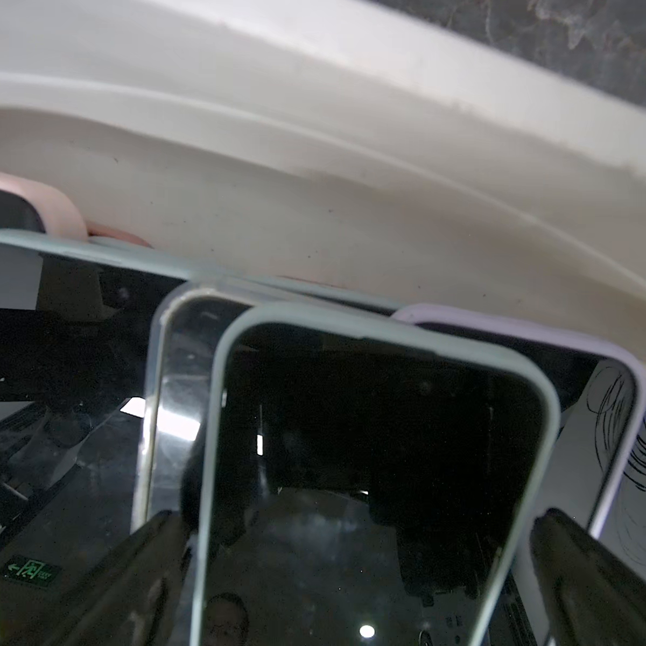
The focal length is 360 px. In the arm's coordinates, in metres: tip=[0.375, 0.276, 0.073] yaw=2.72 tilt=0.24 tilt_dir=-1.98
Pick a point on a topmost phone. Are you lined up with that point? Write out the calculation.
Topmost phone: pixel (373, 475)
Spot straight below the gripper: (362, 528)
Error right in the image ≈ 0.002 m
Error up in the image ≈ 0.015 m
Image right, in the arm's axes = (cos(yaw), sin(yaw)) = (cos(2.72), sin(2.72)) = (-0.912, 0.409)
Image up, in the arm's axes = (-sin(yaw), cos(yaw)) = (-0.409, -0.912)
Move = error right * image right + error up * image up = 0.002 * (-0.912, 0.409) + 0.015 * (-0.409, -0.912) = (-0.008, -0.013) m
Target = tip + move = (0.375, 0.276) + (-0.008, -0.013) = (0.367, 0.263) m
Length of the move = sqrt((-0.008)^2 + (-0.013)^2) = 0.015 m
Lined up (within 0.02 m)? 0.015 < 0.02, so yes
